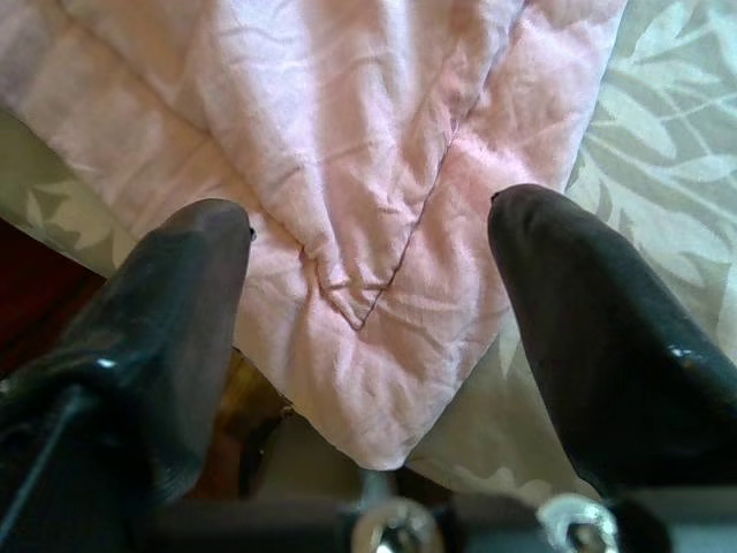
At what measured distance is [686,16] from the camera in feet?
0.641

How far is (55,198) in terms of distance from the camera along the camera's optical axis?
221 millimetres

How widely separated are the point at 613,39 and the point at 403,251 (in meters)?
0.125

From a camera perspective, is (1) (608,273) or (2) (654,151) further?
(2) (654,151)

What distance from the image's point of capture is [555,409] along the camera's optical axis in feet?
0.258

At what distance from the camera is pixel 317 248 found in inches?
6.77

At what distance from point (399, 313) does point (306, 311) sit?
35 mm

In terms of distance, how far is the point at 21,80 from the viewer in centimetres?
19.2

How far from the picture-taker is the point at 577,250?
0.227 feet

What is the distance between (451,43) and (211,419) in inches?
6.32

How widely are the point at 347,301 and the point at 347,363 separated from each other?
0.076 feet

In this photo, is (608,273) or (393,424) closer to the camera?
(608,273)

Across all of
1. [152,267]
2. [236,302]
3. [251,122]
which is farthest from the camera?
[251,122]

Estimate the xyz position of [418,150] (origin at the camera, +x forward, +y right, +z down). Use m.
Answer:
(0.173, 0.021, -0.046)

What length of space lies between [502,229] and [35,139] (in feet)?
0.702

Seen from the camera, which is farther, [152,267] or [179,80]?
[179,80]

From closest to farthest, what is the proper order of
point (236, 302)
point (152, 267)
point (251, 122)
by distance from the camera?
1. point (152, 267)
2. point (236, 302)
3. point (251, 122)

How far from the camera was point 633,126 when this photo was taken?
0.616 ft

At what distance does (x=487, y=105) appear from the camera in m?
0.173

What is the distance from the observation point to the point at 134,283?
60 millimetres

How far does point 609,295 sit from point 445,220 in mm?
110

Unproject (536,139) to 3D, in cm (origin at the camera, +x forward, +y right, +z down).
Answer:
(17.3, 6.5, -5.0)

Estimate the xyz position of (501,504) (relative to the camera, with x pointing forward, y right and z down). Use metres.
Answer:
(0.048, 0.015, 0.024)
